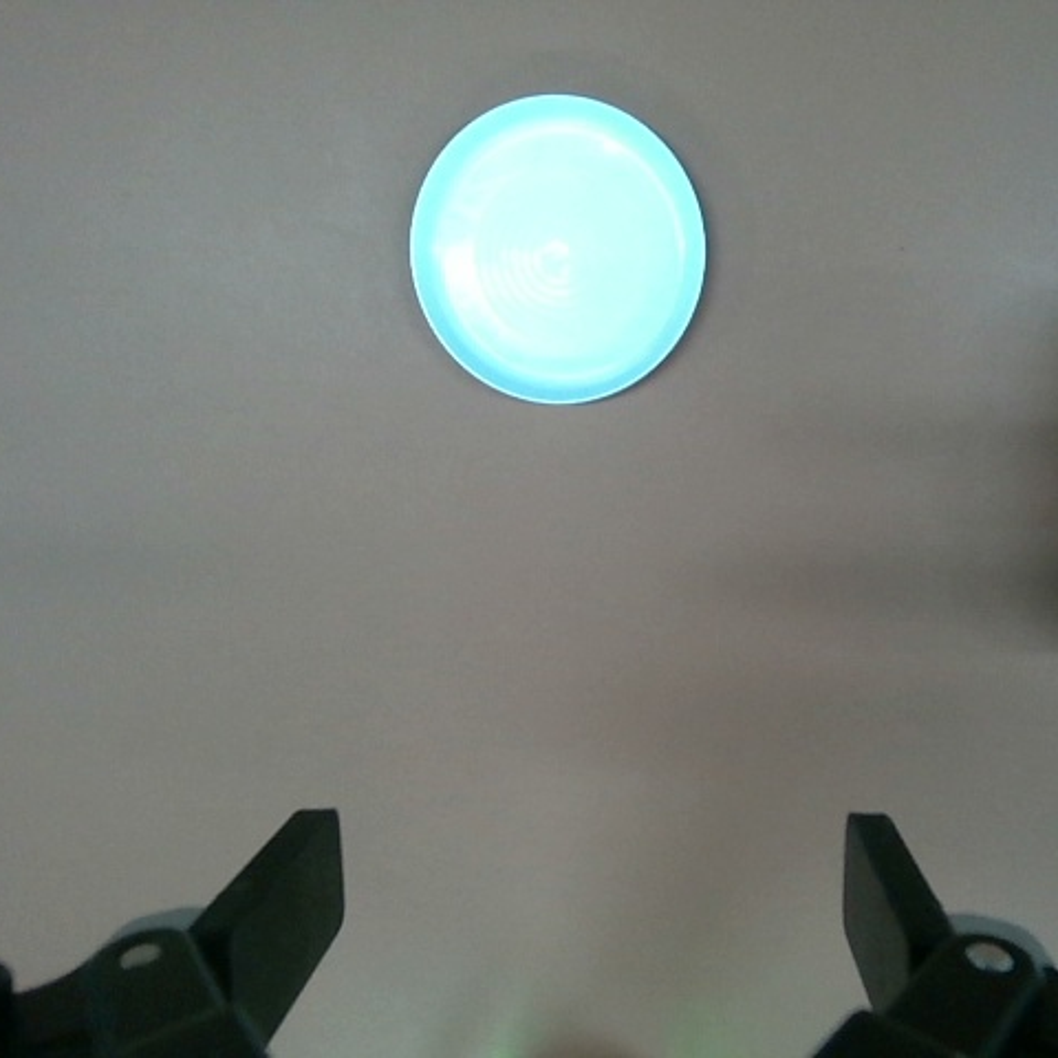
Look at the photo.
The light blue plate — how wide is it in reality? Tell me briefly.
roughly 18.5 cm
